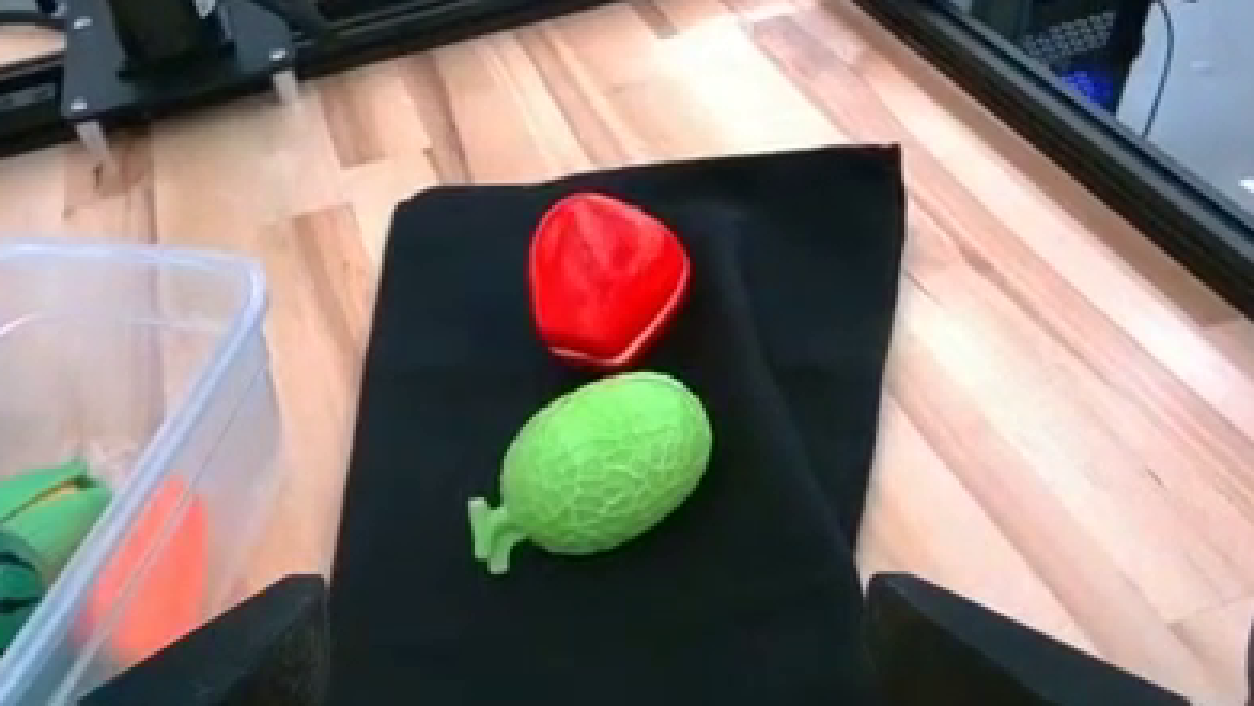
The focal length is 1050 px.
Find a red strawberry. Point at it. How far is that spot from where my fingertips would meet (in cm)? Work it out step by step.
Where the fingertips would meet: pixel (618, 617), depth: about 10.9 cm
Red strawberry: pixel (607, 274), depth: about 36.5 cm
Ahead = object depth - fingertip depth = 36.5 - 10.9 = 25.6 cm
Right of the fingertips: about 2.1 cm
Down from the fingertips: about -7.6 cm
Distance = sqrt(ahead^2 + right^2 + down^2) = sqrt(25.6^2 + 2.1^2 + (-7.6)^2) = 26.8 cm
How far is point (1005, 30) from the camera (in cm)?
56.3
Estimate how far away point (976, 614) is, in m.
0.094
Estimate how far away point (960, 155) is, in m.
0.457
